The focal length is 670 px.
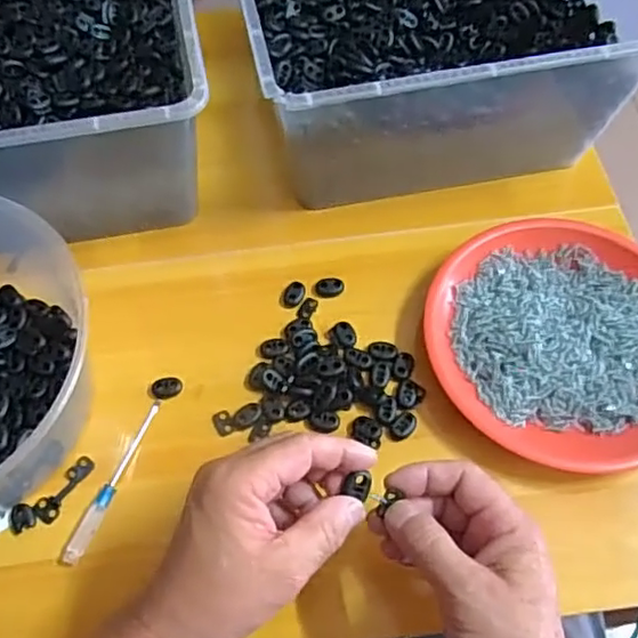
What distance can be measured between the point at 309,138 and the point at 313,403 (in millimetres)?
189

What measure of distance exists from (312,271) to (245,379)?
0.105 meters

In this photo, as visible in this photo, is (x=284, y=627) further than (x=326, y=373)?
No

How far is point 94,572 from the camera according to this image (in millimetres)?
422

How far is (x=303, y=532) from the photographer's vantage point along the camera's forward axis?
336 millimetres

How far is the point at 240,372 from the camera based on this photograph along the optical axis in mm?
494

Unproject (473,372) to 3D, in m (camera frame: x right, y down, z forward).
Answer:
(0.109, 0.038, 0.482)

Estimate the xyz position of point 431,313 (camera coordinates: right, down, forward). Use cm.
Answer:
(8.1, -0.4, 49.0)

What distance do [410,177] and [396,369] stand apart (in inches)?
6.30

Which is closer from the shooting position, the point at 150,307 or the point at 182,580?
the point at 182,580

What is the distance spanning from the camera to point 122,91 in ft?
1.797

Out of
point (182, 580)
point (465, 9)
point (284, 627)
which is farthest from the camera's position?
point (465, 9)

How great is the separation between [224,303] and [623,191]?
1.034 meters

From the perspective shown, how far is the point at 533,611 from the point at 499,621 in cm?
1.9

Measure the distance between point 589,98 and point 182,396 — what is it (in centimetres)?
38.2

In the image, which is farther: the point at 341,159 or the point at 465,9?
the point at 465,9

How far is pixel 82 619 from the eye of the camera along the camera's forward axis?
1.352ft

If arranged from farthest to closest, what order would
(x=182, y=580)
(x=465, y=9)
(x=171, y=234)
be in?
(x=465, y=9) → (x=171, y=234) → (x=182, y=580)

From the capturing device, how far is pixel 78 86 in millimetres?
543

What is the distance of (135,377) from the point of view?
0.488 m

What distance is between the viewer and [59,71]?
1.801 ft

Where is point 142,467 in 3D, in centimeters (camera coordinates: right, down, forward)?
(-12.2, 10.2, 45.4)

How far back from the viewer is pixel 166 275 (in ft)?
1.738
